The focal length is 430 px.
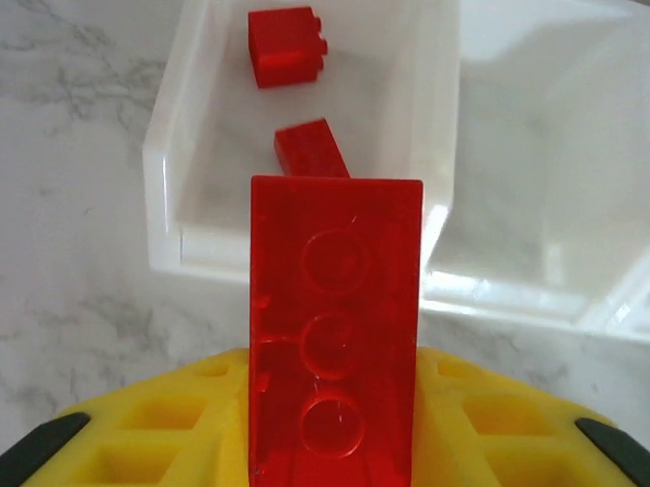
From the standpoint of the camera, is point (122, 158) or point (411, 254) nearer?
point (411, 254)

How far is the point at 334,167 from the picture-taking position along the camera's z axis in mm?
240

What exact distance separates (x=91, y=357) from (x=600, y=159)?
300 millimetres

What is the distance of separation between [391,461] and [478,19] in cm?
25.1

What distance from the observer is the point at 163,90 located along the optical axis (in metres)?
0.180

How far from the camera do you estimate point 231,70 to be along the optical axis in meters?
0.270

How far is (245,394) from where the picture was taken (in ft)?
0.255

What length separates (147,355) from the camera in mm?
227

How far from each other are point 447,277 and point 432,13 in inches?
5.20

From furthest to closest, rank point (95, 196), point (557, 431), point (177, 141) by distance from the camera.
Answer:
point (95, 196), point (177, 141), point (557, 431)

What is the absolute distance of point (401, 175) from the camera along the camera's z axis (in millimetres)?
202

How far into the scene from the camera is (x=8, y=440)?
20.8cm

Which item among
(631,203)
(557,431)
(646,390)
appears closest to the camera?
(557,431)

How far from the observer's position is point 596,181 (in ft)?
0.793

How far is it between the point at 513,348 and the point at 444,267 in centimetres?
8.8

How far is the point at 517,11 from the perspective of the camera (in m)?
0.238

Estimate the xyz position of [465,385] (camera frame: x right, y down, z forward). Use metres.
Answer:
(0.024, 0.025, 0.074)

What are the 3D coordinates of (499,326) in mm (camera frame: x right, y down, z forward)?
(107, 51, 261)

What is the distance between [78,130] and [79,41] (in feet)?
0.201

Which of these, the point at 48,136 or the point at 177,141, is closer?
the point at 177,141

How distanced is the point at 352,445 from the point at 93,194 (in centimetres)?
22.4

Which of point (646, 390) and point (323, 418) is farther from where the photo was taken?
point (646, 390)

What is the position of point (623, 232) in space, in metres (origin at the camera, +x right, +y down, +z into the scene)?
(0.152, -0.006, 0.216)
